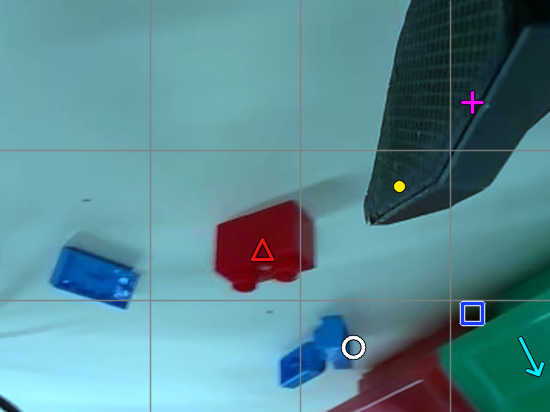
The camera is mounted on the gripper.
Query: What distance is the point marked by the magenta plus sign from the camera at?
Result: Approx. 6.7cm
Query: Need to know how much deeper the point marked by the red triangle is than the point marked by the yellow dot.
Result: Approx. 11.7cm
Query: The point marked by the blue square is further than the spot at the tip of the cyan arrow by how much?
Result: Approx. 6.7cm
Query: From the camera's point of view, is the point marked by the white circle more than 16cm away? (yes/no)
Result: Yes
